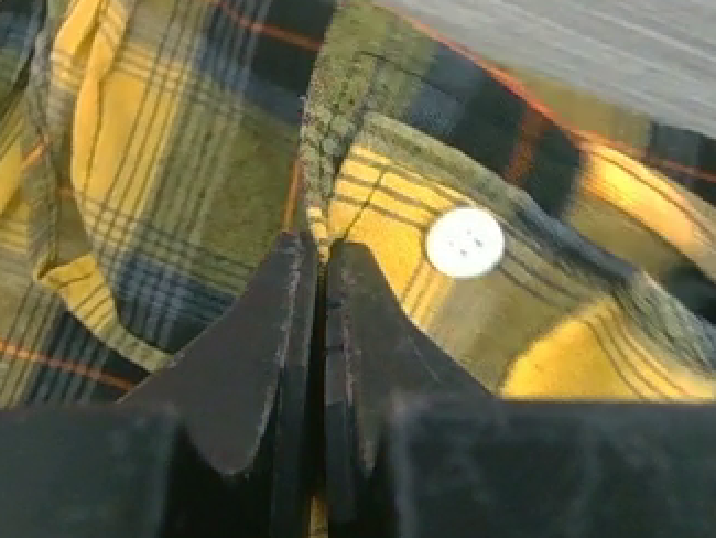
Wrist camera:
The white button, when compared with the plaid cloth @ [199, 104] in the photo, sits on the right.
In image terms, the vertical direction the plaid cloth @ [199, 104] must move to reach the white button is down.
